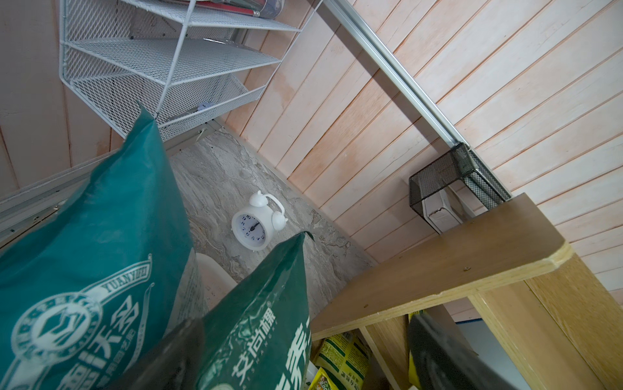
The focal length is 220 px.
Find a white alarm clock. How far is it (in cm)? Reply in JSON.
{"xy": [256, 222], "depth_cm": 42.2}
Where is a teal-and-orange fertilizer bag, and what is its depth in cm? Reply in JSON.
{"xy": [102, 287], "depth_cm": 9.7}
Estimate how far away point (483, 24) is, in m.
0.396
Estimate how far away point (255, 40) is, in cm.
50.7
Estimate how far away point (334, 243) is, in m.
0.622
